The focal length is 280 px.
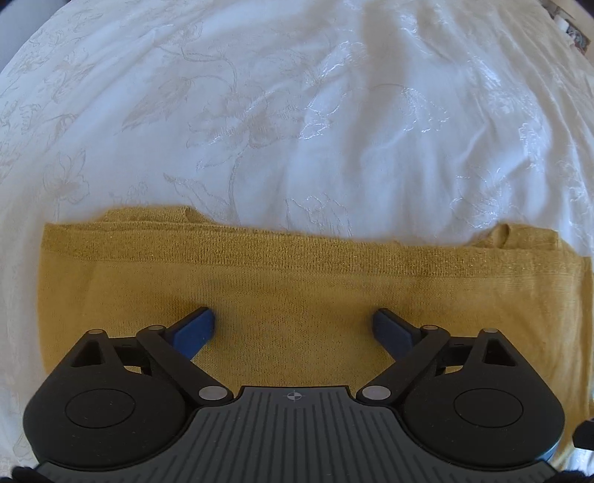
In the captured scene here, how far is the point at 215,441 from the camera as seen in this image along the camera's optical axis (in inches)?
1.80

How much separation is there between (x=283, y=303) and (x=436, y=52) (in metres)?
0.265

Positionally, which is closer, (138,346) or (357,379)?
(138,346)

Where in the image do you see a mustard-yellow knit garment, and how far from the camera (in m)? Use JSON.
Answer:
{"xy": [297, 279], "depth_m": 0.130}

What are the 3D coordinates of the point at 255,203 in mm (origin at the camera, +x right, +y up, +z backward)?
(-21, 25, -142)

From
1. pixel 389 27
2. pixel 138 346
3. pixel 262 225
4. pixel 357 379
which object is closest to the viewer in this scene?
pixel 138 346

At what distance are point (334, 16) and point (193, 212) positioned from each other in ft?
0.856

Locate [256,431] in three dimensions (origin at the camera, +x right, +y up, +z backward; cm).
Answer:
(-0.8, -3.8, -4.9)

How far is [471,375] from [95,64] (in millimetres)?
385

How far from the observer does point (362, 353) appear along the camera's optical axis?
0.398ft

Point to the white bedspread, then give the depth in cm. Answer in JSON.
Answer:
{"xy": [297, 112], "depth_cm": 16.1}

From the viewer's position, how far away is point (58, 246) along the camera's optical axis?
127 millimetres

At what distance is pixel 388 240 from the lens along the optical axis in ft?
0.457

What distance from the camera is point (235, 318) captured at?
0.124 metres

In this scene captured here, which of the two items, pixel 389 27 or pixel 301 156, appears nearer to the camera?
pixel 301 156

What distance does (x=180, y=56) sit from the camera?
0.603ft

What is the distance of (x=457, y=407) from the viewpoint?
0.052 metres

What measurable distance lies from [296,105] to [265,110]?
21mm

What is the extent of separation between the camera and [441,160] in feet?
0.504
